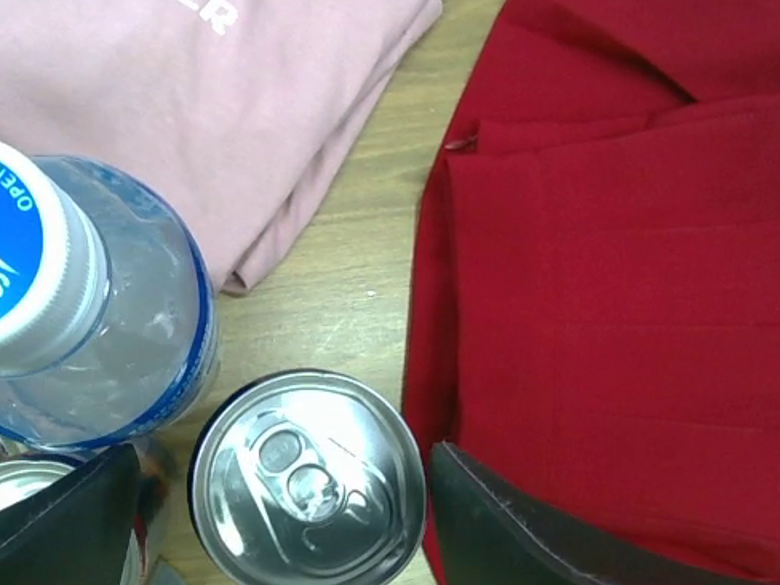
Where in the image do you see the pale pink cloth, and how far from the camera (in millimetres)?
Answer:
[160, 87], 266 mm
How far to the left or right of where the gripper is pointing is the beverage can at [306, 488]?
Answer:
6 mm to the right, roughly.
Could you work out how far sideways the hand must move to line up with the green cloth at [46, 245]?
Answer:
The camera can't see the green cloth from here.
